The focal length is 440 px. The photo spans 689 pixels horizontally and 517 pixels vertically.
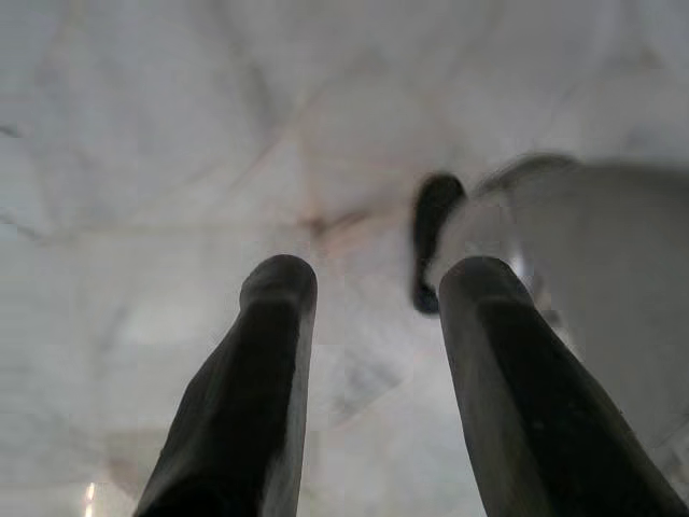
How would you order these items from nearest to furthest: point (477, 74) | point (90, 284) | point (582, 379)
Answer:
point (582, 379) < point (477, 74) < point (90, 284)

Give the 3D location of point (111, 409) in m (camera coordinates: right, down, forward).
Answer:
(-0.350, 0.226, 0.653)

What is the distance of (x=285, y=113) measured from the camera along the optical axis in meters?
0.575

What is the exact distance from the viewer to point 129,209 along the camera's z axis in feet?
1.970

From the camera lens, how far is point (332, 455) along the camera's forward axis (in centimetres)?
64.5

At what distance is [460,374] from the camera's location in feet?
0.289

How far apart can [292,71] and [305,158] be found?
11.2cm

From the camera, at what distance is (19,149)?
1.945 ft

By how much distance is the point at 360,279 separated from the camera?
0.605 m

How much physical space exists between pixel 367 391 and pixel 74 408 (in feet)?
1.441

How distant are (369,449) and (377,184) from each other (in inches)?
15.07

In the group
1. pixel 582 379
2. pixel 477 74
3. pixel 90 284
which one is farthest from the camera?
pixel 90 284

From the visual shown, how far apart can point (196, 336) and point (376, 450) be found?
0.309 metres

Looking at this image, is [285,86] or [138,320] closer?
[285,86]

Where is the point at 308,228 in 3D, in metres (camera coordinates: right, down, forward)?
(-0.051, -0.040, 0.596)

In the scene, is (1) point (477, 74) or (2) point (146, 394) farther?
(2) point (146, 394)

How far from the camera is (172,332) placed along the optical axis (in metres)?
0.627

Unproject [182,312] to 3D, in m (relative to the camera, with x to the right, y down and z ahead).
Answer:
(-0.232, 0.077, 0.622)

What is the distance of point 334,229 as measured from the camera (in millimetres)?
596

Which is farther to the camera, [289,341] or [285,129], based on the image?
[285,129]

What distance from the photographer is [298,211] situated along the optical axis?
0.593 metres

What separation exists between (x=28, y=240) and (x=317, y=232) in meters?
0.406

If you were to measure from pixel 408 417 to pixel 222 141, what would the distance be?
18.27 inches
